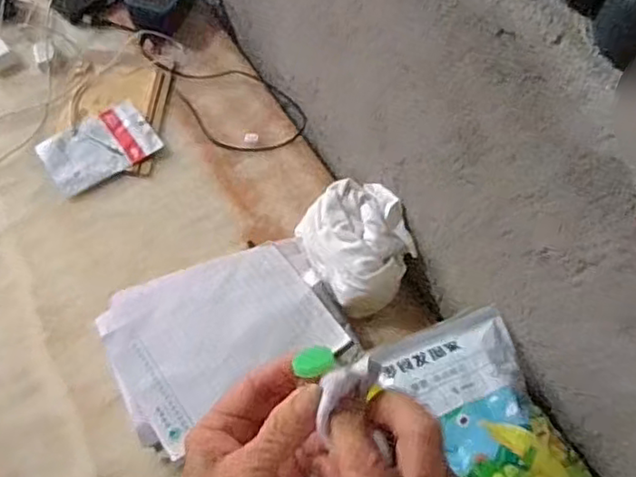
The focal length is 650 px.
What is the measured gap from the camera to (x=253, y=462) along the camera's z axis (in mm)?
317

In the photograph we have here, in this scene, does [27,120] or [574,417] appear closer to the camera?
[574,417]

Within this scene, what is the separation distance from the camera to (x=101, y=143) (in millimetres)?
1003

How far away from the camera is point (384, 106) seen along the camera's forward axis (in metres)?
0.816

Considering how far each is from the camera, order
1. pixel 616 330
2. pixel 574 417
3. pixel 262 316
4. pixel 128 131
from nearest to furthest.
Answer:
pixel 616 330, pixel 574 417, pixel 262 316, pixel 128 131

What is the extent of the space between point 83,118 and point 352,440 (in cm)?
86.4

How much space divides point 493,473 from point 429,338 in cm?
16.7

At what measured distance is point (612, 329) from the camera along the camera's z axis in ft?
2.013

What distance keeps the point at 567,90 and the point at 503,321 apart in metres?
0.320

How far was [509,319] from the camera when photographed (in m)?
0.757

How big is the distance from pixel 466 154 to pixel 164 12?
26.46 inches

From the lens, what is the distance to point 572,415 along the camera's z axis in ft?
2.402

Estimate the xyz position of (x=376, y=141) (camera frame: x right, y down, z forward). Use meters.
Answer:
(0.078, -0.130, 0.877)

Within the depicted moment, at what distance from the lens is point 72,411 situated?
80.9 cm

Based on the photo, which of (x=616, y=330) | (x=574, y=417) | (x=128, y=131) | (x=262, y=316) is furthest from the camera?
(x=128, y=131)

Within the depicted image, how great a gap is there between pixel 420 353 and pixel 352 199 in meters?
0.248

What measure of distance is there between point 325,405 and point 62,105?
34.61 inches

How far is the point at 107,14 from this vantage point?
44.37 inches

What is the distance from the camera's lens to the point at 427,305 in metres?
0.916

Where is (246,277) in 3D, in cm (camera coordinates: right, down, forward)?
(-9.6, 5.3, 87.2)

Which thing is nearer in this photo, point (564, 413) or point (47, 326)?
point (564, 413)

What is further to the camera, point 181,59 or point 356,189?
point 181,59

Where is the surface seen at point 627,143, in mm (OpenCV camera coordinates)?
(237, -73, 505)
